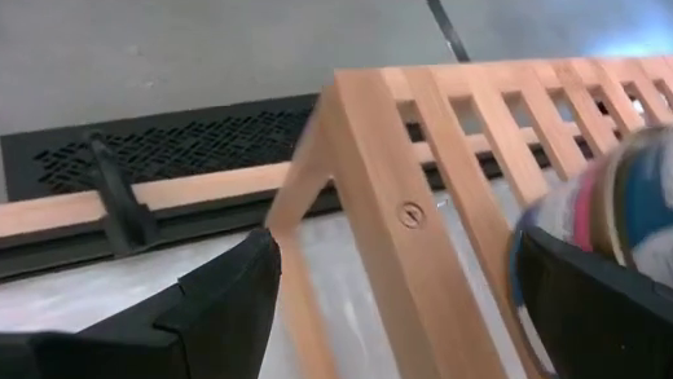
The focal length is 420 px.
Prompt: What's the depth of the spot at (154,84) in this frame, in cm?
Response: 113.4 cm

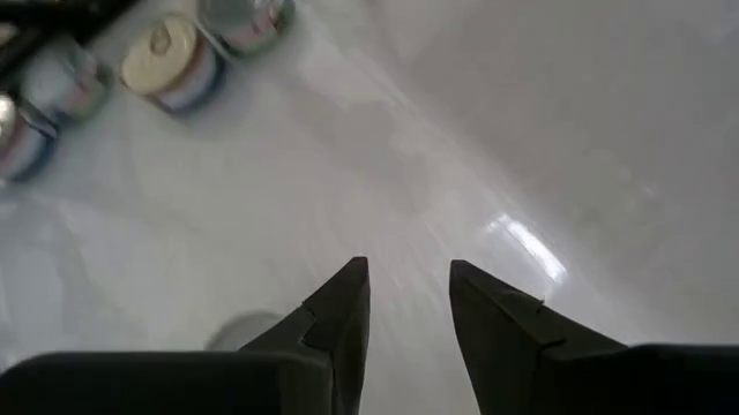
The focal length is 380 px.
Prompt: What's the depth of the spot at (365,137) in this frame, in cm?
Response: 29.1 cm

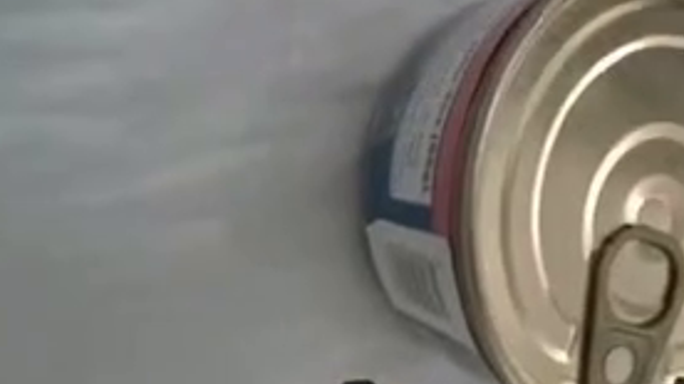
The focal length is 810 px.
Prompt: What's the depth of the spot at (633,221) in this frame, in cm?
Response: 12.0 cm

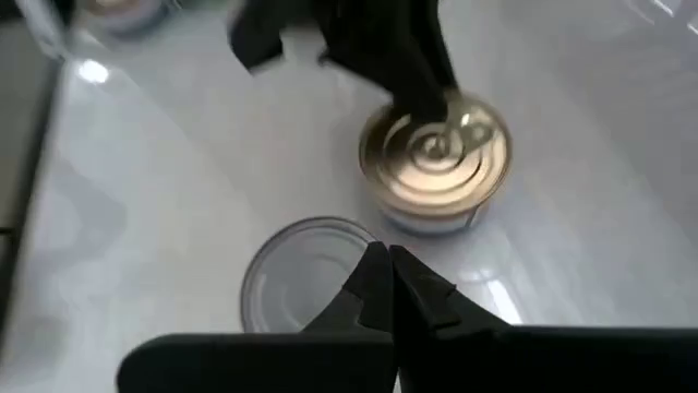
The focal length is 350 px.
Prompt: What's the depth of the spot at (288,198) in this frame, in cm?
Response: 25.8 cm

